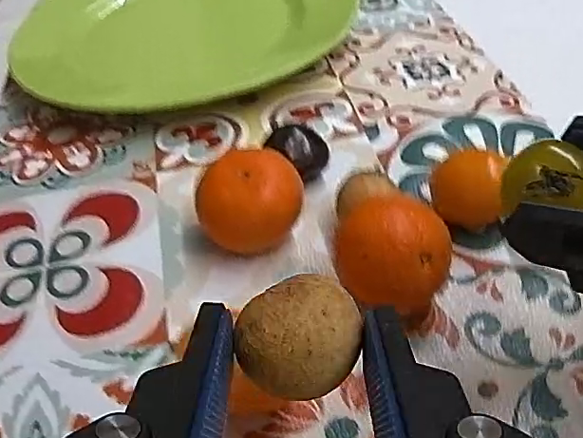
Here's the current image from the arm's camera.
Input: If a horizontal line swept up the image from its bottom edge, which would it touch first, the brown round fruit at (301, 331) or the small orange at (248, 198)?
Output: the brown round fruit
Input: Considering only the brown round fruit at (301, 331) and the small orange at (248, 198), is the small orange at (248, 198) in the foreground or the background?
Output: the background
